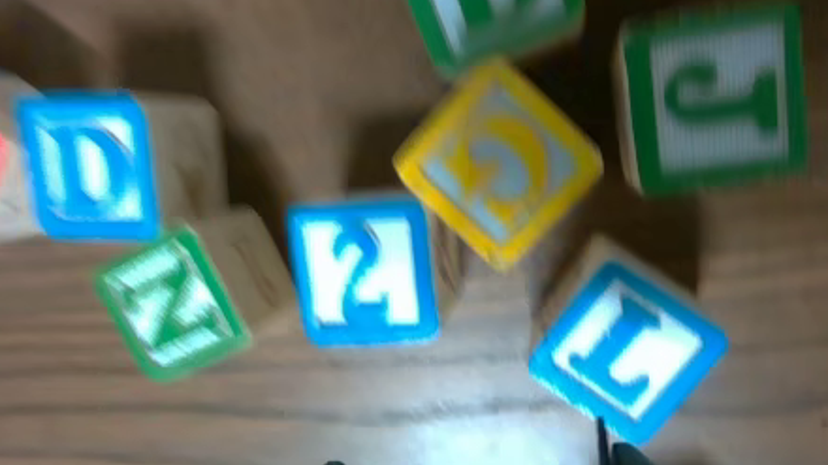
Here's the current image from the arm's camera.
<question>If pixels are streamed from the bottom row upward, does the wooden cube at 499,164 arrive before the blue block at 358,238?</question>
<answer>No</answer>
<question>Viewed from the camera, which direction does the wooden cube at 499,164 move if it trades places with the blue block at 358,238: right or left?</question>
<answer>Left</answer>
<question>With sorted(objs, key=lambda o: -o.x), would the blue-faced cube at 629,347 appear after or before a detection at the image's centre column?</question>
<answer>Before</answer>
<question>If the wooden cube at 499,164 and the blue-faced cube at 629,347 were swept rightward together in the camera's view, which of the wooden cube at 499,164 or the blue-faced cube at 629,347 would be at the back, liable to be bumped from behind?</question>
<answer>The wooden cube</answer>
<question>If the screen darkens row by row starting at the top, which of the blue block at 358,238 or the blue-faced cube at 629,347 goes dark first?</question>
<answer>The blue block</answer>
